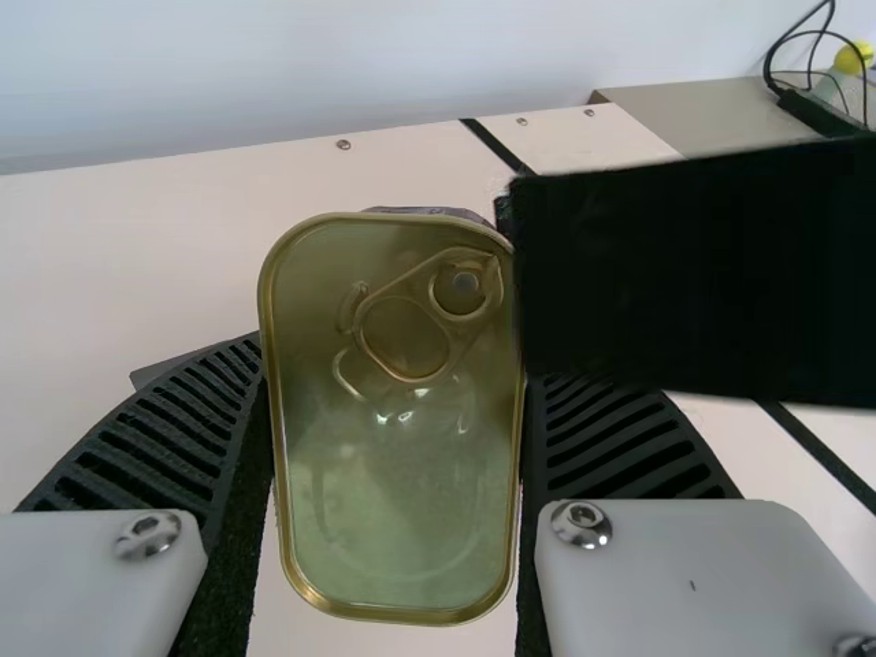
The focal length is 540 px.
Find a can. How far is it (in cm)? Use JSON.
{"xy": [398, 534], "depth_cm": 11.4}
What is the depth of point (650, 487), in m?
0.079
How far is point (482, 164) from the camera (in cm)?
57.5
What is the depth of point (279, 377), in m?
0.109
